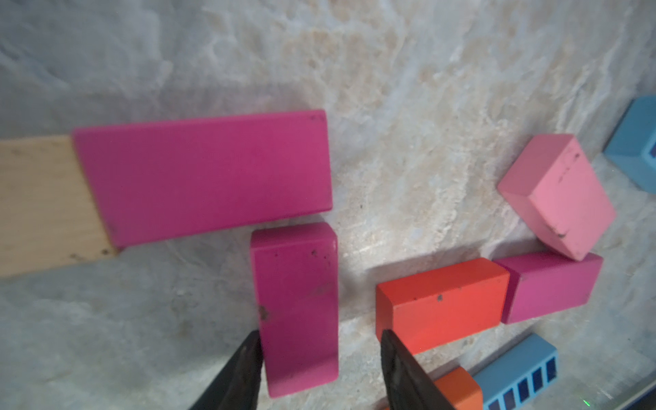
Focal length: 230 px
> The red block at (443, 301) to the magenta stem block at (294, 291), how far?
2.6 in
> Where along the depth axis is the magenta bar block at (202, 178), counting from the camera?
2.4 in
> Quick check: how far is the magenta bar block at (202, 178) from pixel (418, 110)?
3.1 in
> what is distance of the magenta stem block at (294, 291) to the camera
3.1 in
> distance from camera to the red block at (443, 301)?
3.9 in
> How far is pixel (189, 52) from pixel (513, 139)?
5.1 in
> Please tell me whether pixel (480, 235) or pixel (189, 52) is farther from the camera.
pixel (480, 235)
